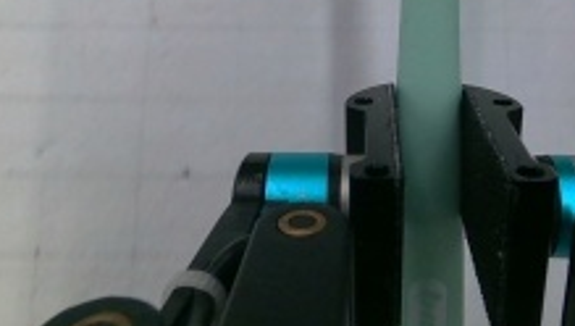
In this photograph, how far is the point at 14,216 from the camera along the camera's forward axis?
0.154 metres

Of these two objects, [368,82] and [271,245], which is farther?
[368,82]

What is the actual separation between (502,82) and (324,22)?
0.164ft

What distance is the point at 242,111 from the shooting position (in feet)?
0.491

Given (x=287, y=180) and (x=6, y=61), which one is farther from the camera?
(x=6, y=61)

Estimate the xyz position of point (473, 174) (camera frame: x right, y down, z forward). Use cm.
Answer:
(2.9, 0.2, 8.6)

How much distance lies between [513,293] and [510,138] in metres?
0.022

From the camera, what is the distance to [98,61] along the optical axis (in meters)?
0.155

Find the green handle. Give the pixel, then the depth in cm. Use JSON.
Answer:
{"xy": [429, 1], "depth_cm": 9.6}

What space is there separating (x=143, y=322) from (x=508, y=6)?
12.4 centimetres

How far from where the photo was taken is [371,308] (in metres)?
0.080

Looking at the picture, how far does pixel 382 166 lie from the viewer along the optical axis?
7.7 centimetres

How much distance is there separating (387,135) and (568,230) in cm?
2.9

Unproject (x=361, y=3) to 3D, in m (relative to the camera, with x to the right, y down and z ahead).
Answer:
(0.020, -0.042, 0.148)

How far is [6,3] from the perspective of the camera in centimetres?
15.9

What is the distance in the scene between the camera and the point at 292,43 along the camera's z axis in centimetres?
15.0

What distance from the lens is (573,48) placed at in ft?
0.462

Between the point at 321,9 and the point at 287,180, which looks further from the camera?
the point at 321,9
